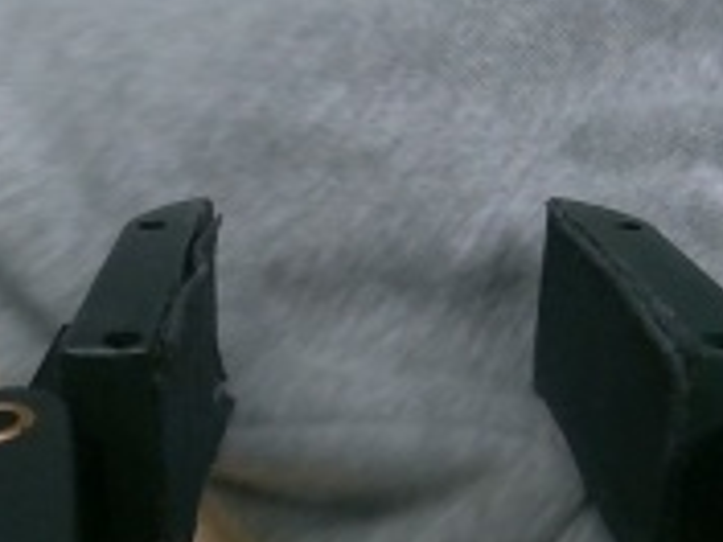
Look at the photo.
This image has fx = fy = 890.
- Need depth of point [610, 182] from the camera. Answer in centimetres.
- 12.2 centimetres.
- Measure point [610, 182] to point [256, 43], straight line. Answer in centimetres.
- 5.3 centimetres.
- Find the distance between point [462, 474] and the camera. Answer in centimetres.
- 9.7 centimetres.
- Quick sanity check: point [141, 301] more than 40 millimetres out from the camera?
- Yes.
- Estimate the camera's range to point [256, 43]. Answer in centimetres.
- 12.8 centimetres.
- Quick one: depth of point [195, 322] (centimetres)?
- 8.4 centimetres.
